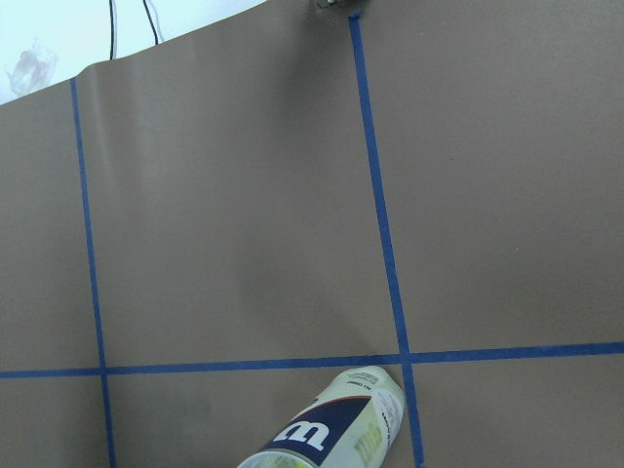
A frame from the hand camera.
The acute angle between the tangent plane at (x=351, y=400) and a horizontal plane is 87°.
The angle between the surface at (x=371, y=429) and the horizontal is 89°.
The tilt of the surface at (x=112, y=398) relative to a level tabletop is 0°.
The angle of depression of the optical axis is 68°.
